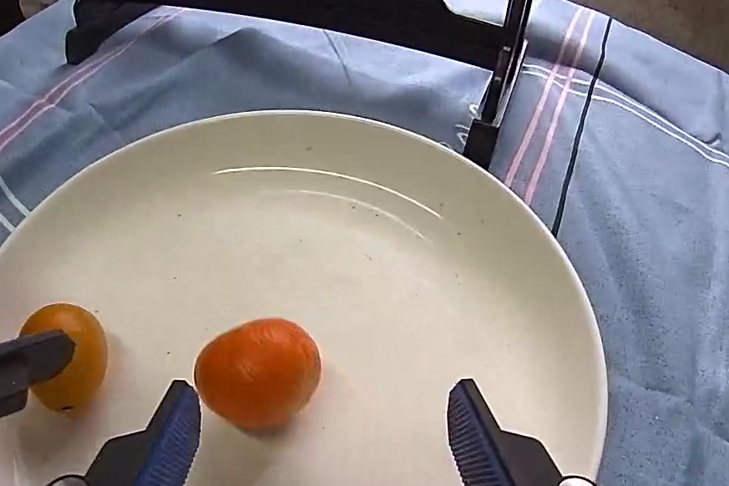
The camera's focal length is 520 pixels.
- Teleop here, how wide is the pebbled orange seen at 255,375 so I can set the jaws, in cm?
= 4.1
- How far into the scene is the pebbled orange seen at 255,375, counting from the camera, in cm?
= 15.9
